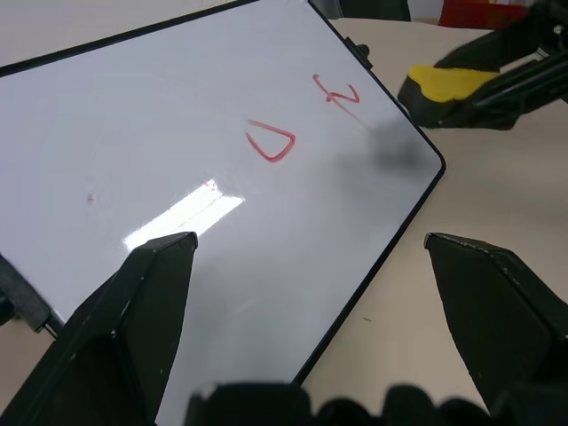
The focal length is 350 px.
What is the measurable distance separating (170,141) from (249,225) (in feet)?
0.204

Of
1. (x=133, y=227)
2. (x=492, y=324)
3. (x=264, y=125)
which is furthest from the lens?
(x=264, y=125)

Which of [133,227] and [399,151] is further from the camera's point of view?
[399,151]

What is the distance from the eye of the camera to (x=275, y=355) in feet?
0.541

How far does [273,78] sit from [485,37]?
0.428 feet

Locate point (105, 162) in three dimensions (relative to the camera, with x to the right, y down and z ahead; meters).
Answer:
(-0.086, -0.025, 0.167)

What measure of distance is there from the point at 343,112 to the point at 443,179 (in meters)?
0.103

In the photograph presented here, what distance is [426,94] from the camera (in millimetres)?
179

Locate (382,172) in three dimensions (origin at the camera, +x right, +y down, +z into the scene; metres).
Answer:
(0.070, -0.030, 0.249)

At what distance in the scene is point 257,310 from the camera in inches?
6.65

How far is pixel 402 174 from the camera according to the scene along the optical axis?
0.260 m

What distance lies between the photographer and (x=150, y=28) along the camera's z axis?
0.690ft

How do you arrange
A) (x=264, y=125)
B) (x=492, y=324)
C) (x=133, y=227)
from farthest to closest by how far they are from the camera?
(x=264, y=125) > (x=133, y=227) > (x=492, y=324)

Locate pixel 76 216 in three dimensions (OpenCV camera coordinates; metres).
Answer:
(-0.090, 0.001, 0.152)

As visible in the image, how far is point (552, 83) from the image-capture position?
0.161 metres

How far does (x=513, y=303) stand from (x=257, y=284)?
0.123m

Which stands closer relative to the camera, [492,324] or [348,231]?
[492,324]

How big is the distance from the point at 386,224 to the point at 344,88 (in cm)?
11.0

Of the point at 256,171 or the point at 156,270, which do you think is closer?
the point at 156,270

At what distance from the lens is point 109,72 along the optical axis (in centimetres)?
18.9

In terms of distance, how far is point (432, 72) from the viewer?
0.195 metres

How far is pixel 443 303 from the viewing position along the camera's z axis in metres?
0.095

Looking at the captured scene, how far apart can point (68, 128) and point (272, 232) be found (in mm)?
112
